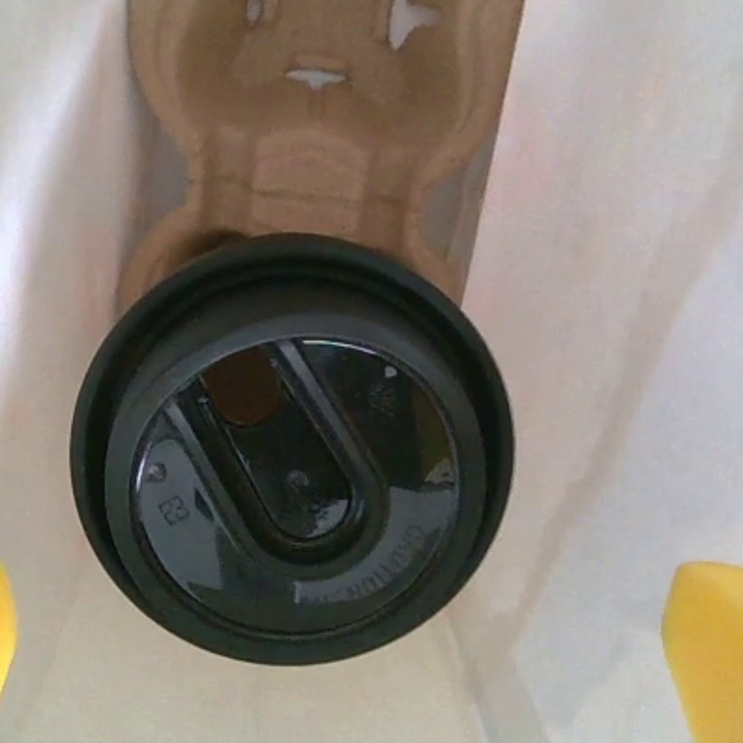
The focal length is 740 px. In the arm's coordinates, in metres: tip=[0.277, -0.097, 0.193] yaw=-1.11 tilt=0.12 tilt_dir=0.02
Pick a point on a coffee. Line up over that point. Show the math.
Coffee: pixel (291, 451)
Going straight down, the gripper lands at: (326, 430)
Offset right in the picture ≈ -0.007 m
Offset up in the picture ≈ -0.004 m
Picture right, in the arm's axes = (cos(yaw), sin(yaw)) = (cos(-1.11), sin(-1.11)) = (0.445, -0.896)
Picture up, in the arm's axes = (-sin(yaw), cos(yaw)) = (0.896, 0.445)
Move = offset right * picture right + offset up * picture up = -0.007 * (0.445, -0.896) + (-0.004) * (0.896, 0.445) = (-0.007, 0.004) m
Goal = tip + move = (0.277, -0.097) + (-0.007, 0.004) = (0.270, -0.093) m
Distance to move = sqrt((-0.007)^2 + 0.004^2) = 0.008 m
Lined up to begin with (within 0.02 m)? 0.008 < 0.02, so yes
